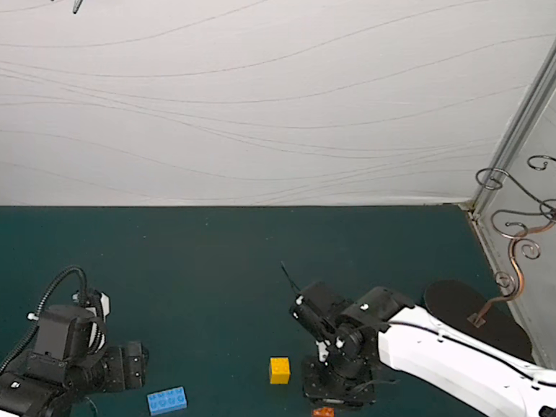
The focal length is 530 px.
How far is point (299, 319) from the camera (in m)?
0.716
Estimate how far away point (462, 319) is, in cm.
102.2
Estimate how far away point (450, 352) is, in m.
0.537
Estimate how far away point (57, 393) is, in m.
0.590
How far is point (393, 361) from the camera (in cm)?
59.3
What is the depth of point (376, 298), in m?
0.627
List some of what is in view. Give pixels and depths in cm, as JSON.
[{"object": "blue long lego brick", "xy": [161, 402], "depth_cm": 91.6}, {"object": "metal scroll cup stand", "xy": [529, 224], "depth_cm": 81.6}]
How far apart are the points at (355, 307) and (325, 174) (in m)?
0.636
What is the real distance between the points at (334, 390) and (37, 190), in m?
0.840
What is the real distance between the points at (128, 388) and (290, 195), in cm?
66.7
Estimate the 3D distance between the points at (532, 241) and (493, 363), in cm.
43.6
